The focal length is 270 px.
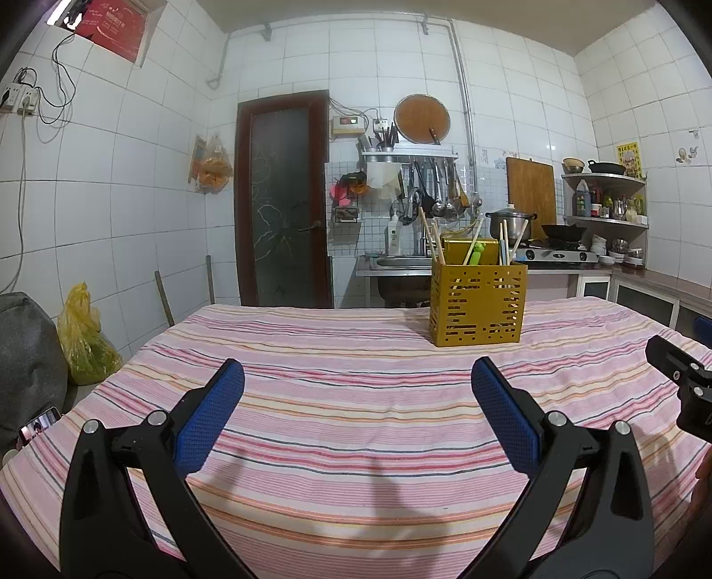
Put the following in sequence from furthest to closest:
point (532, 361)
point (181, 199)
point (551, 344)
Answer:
1. point (181, 199)
2. point (551, 344)
3. point (532, 361)

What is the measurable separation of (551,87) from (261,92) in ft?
7.594

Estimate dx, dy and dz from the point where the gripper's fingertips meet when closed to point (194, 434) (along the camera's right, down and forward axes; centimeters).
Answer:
(-4.8, 1.0, -6.8)

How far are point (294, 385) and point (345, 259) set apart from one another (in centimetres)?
144.3

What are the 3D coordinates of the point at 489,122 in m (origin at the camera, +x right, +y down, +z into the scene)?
(0.927, -1.122, 1.509)

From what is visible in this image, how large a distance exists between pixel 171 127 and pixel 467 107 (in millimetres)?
1908

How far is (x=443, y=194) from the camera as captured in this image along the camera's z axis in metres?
1.553

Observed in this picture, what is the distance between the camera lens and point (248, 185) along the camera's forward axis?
1.661 m

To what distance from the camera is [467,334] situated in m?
0.407

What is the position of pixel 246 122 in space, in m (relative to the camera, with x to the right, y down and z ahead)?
(-0.760, -1.121, 1.558)

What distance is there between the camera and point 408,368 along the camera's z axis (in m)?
0.348

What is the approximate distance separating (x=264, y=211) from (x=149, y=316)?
38.81 inches

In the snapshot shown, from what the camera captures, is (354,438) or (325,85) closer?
(354,438)

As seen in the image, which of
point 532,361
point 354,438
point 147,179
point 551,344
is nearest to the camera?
point 354,438

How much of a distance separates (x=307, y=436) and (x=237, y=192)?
180.0 cm

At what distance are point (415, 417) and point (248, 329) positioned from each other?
0.342m

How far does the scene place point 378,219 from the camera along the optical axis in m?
1.658

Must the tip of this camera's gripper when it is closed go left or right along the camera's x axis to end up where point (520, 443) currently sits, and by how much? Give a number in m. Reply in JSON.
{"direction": "right", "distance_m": 0.049}

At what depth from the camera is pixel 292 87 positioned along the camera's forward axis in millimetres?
1500

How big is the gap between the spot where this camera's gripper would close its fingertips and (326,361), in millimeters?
250

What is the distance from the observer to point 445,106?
4.933 ft

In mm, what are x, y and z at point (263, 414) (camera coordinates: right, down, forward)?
(-95, 134, 249)

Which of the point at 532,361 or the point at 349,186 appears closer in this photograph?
the point at 532,361

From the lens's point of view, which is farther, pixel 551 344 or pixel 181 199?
pixel 181 199

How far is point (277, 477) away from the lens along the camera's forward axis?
0.170m

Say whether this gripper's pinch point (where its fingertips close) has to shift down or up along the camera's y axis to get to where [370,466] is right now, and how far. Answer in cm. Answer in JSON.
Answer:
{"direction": "down", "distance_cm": 11.2}

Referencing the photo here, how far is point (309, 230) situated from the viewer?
1.718 metres
